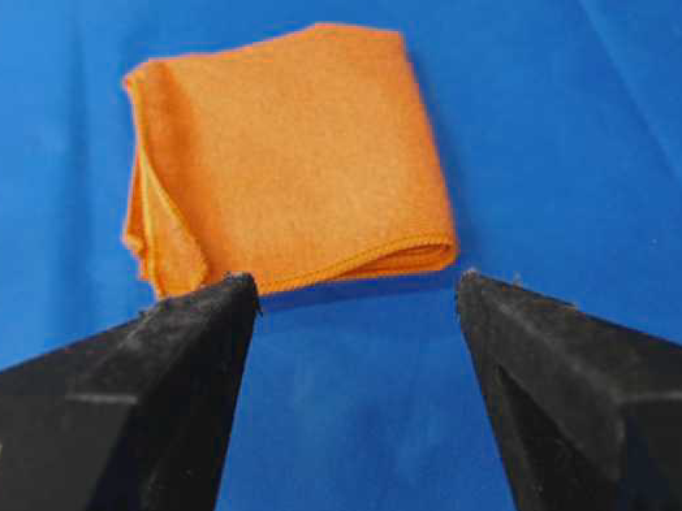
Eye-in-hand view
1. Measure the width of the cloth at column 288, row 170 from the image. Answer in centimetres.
13.9 cm
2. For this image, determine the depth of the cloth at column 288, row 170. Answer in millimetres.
388 mm
